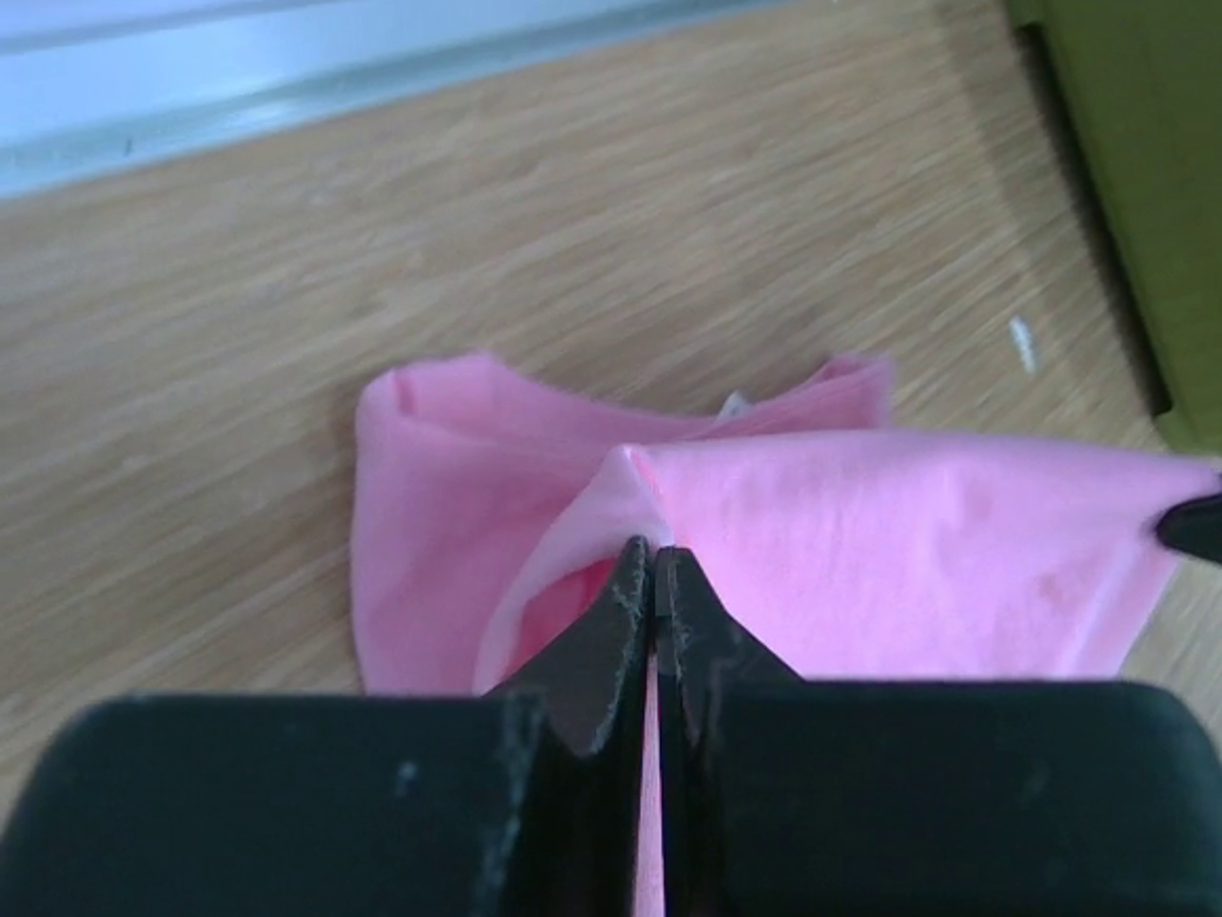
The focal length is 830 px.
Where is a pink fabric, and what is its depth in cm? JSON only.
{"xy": [877, 551], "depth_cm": 20.1}
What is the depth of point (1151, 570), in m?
0.23
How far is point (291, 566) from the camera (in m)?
0.21
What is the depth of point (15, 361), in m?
0.18
